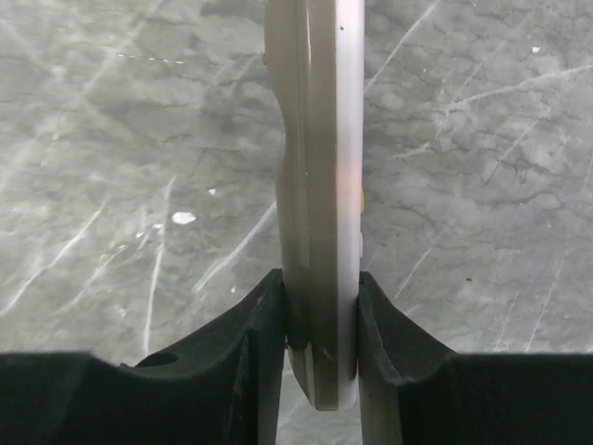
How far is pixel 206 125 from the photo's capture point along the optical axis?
0.167 m

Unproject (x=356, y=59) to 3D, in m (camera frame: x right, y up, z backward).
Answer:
(0.013, 0.035, -0.091)

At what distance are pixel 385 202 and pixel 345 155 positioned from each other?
0.320 ft

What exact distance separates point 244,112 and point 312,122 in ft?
0.259

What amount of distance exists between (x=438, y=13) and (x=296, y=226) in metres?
0.123

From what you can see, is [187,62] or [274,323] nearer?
[274,323]

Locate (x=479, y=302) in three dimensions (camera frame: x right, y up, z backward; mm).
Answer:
(98, -43, -219)

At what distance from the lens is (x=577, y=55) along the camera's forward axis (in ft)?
0.621

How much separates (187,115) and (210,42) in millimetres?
28

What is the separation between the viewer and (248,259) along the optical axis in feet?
0.609

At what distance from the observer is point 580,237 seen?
221 millimetres

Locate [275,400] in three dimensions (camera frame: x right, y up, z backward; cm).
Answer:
(-0.5, -4.7, -11.3)

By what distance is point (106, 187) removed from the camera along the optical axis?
16.6 cm

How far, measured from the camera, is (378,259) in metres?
0.199

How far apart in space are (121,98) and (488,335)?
0.212 m

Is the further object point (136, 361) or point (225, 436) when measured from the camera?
point (136, 361)

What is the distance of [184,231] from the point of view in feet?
0.580

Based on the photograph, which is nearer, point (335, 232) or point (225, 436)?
point (225, 436)

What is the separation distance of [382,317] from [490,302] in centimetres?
15.2

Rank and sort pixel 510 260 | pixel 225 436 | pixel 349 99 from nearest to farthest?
pixel 225 436 < pixel 349 99 < pixel 510 260

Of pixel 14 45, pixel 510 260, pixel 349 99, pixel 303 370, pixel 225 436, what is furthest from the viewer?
pixel 510 260

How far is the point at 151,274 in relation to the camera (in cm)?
17.9

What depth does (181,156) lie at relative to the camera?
0.168 m
